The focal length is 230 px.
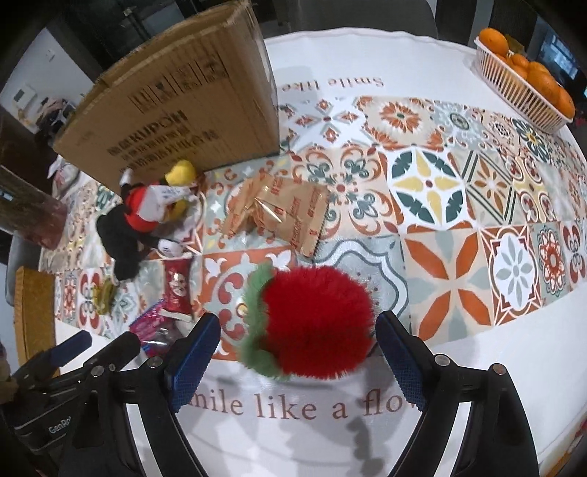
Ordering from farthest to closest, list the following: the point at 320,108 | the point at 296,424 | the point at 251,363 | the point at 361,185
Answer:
the point at 320,108
the point at 361,185
the point at 296,424
the point at 251,363

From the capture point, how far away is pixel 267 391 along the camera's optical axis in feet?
0.549

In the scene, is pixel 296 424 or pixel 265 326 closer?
pixel 265 326

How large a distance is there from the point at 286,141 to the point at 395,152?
0.388 ft

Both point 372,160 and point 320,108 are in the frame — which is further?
point 320,108

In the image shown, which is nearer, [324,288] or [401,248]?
[324,288]

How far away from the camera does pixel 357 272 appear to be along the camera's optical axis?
181 mm

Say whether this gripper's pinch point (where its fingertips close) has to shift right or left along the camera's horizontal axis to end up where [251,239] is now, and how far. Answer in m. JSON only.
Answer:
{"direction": "left", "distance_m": 0.043}

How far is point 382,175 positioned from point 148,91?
0.721 feet

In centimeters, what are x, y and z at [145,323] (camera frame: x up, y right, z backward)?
(-7.0, -15.0, -17.9)

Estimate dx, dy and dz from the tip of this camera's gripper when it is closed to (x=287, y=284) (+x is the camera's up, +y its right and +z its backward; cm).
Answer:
(1.8, -0.7, -0.3)

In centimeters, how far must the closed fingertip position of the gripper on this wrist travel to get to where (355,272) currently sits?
7.3

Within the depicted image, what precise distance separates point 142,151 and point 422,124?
0.312m

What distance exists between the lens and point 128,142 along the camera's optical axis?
0.502 feet

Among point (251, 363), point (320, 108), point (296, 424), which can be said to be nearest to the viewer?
point (251, 363)

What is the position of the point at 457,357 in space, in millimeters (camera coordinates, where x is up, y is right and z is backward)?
(-93, 141, -146)

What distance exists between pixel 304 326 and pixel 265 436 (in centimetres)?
13.5

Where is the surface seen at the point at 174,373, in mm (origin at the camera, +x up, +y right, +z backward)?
(-46, -46, -67)

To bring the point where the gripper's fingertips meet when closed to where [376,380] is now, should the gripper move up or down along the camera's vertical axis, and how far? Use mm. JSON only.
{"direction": "down", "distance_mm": 68}

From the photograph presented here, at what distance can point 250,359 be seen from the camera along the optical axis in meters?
0.122

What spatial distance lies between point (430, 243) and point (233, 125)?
0.665 ft

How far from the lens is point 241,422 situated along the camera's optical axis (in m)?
0.162

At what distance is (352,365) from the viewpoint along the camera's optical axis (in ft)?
0.402

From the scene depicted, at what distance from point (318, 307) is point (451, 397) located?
0.085 m

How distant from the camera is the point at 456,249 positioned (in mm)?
170

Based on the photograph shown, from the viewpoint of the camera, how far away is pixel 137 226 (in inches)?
6.68

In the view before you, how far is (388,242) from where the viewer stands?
18.3 cm
